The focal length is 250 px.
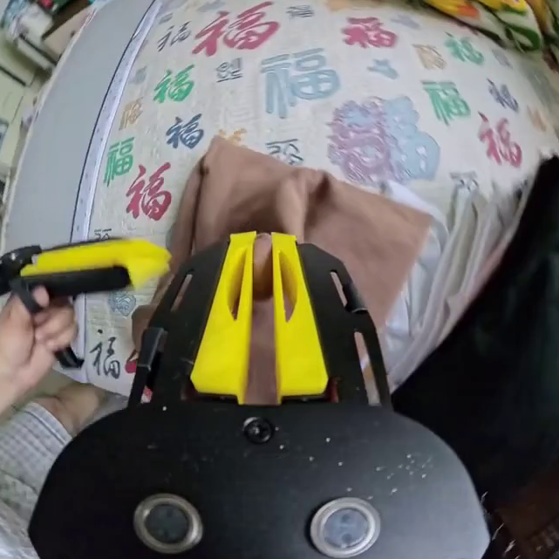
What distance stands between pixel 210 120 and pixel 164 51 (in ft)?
1.31

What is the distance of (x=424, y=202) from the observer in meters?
0.40

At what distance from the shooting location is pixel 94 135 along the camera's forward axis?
52.9 centimetres

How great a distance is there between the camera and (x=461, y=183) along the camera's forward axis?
39.0 cm

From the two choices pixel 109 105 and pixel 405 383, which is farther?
pixel 109 105

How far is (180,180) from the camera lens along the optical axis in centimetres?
47.7

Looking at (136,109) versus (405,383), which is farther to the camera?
(136,109)

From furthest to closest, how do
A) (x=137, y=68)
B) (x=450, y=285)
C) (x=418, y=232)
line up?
(x=137, y=68), (x=450, y=285), (x=418, y=232)

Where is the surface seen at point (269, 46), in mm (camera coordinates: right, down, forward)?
(-17, -582, 444)

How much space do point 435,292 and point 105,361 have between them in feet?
2.46

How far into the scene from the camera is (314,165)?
0.43 meters

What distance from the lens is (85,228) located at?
20.78 inches

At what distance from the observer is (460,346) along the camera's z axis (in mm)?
283

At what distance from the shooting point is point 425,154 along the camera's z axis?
401 millimetres

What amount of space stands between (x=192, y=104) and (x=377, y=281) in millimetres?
570

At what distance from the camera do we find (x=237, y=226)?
348 mm

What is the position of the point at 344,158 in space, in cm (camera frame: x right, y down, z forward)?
(12.8, -22.6, 42.3)

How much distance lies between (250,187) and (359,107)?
1.017 ft

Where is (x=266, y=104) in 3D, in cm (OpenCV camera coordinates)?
(-2.4, -37.7, 44.7)

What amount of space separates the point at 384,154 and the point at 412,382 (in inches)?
15.79

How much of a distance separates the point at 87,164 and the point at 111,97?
0.24 meters

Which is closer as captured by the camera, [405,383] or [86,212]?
[405,383]

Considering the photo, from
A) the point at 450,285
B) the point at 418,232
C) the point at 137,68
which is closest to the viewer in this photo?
the point at 418,232
